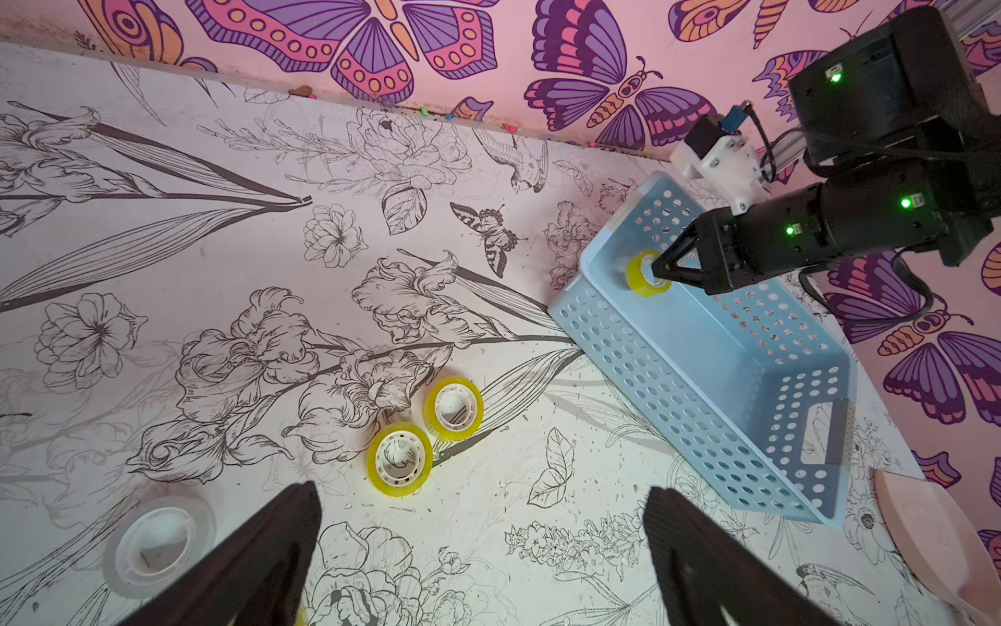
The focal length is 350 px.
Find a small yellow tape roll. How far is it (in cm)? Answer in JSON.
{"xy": [453, 405], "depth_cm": 30.1}
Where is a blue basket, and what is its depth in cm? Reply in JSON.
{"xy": [724, 366], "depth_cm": 42.6}
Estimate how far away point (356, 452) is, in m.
0.264
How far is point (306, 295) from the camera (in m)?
0.298
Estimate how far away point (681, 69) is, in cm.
47.1
